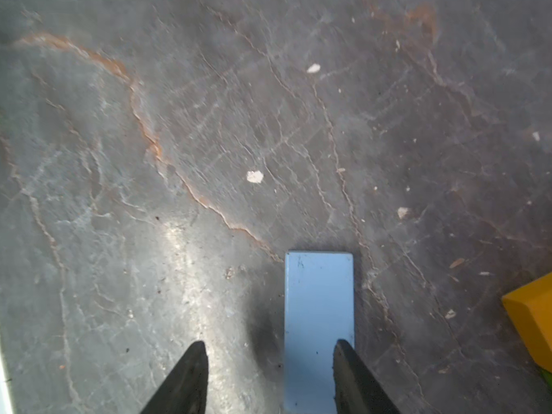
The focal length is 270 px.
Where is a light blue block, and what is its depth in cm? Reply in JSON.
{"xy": [317, 309], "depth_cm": 11.2}
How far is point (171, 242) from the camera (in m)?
0.136
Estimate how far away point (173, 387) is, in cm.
7.2
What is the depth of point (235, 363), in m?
0.128
